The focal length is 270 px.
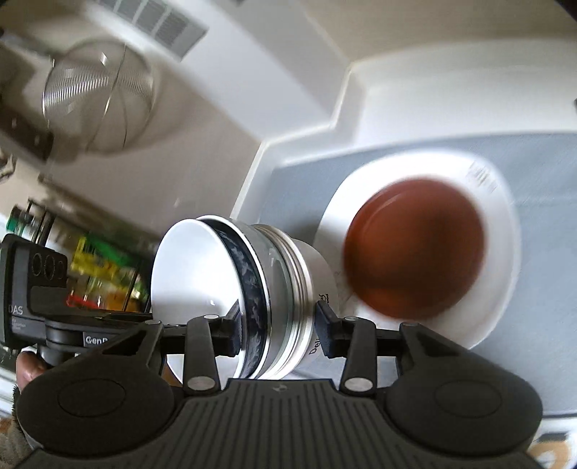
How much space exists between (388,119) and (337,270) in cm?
24.6

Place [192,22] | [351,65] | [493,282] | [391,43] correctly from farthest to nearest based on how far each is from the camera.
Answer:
1. [351,65]
2. [391,43]
3. [192,22]
4. [493,282]

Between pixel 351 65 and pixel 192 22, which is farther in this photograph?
pixel 351 65

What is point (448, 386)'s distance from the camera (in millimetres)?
48

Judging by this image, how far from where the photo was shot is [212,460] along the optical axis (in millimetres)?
33

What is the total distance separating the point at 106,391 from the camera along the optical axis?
4.5 centimetres

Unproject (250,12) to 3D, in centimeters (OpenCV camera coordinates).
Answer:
(-3.6, -28.1, 23.8)

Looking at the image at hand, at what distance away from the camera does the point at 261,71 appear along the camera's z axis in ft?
0.97

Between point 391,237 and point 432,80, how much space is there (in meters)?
0.28

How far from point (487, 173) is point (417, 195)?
0.276ft

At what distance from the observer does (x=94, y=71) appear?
20.2 centimetres

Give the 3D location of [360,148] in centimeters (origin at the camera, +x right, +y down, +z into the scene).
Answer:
(11.6, -13.4, 35.9)

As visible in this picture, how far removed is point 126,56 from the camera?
22.2 centimetres

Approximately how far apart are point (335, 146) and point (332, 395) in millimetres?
383

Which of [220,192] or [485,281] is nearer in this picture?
[485,281]

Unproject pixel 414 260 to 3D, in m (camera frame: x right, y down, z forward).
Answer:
(0.131, 0.019, 0.236)

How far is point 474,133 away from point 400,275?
0.657 feet

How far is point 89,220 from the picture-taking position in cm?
52.0

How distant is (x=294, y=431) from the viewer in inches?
1.66

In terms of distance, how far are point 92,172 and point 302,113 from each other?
0.975 feet

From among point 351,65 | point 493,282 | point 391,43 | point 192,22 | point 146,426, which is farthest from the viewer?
point 351,65

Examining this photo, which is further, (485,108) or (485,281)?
(485,108)

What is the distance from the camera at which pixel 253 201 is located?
430 mm
